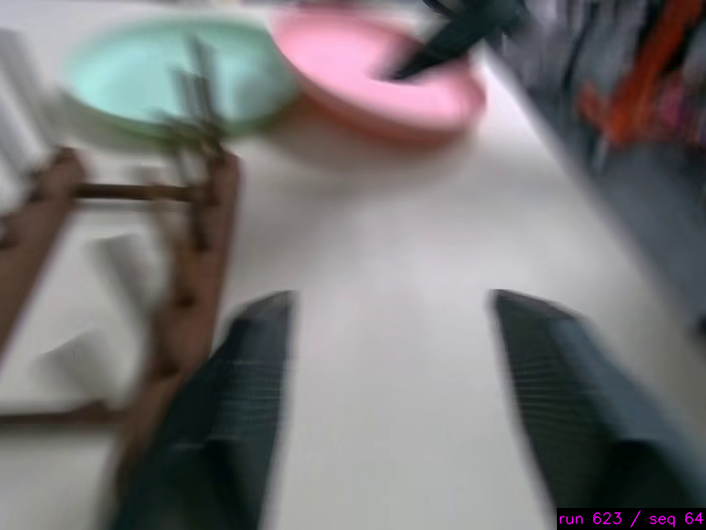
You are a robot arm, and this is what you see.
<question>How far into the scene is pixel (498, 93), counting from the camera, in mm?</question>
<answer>430</answer>
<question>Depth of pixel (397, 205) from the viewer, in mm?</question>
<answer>306</answer>
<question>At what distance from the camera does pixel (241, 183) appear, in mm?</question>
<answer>307</answer>
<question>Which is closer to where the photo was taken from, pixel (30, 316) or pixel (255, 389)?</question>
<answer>pixel (255, 389)</answer>
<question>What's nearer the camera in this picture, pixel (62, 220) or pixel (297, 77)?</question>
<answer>pixel (62, 220)</answer>
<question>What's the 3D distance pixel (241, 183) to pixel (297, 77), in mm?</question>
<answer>101</answer>
